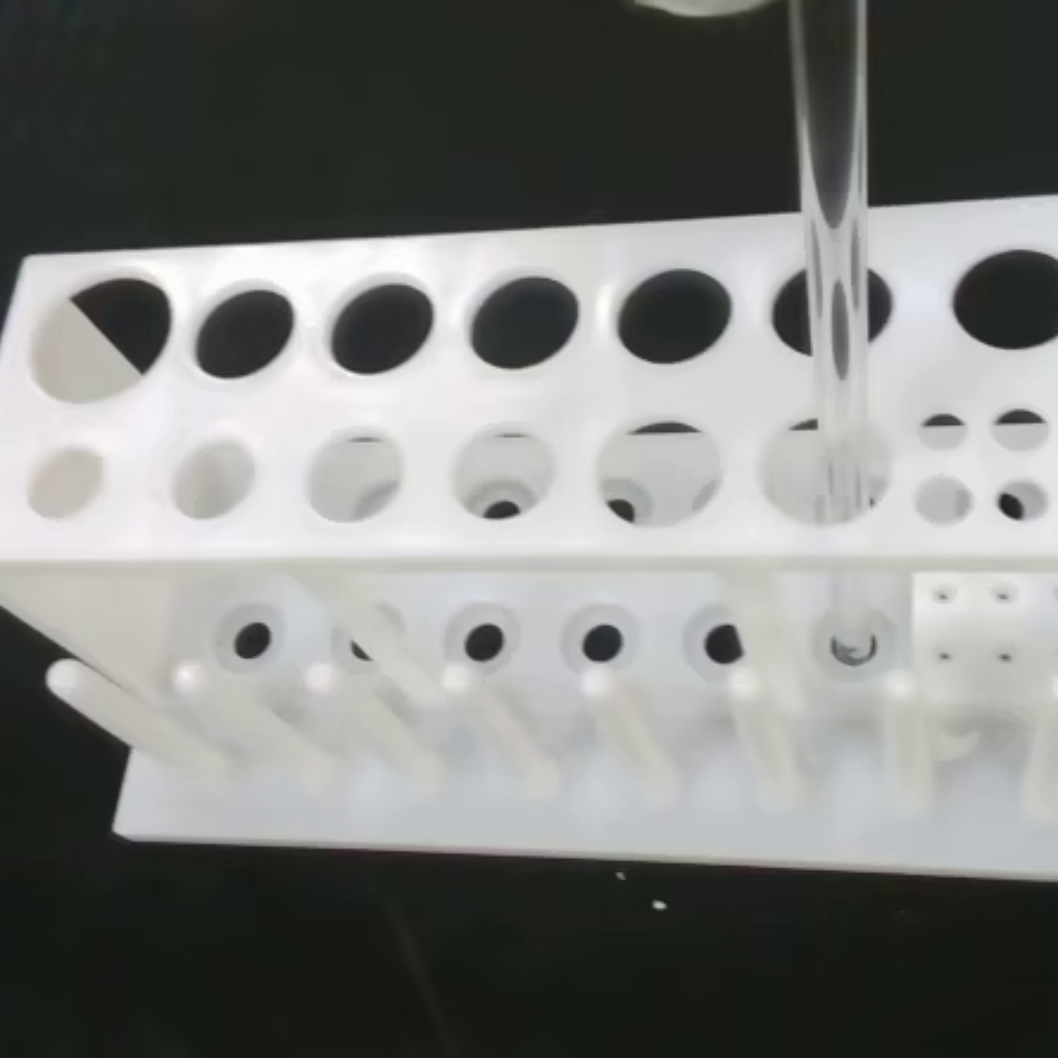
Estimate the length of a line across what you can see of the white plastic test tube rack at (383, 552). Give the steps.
Physical size ~ 13.2 cm
Edge pixels: (580, 229), (580, 854)
Size in the image = 854 - 229 = 625 px
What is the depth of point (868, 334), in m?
0.266
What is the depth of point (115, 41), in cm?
45.9
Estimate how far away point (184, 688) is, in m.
0.276
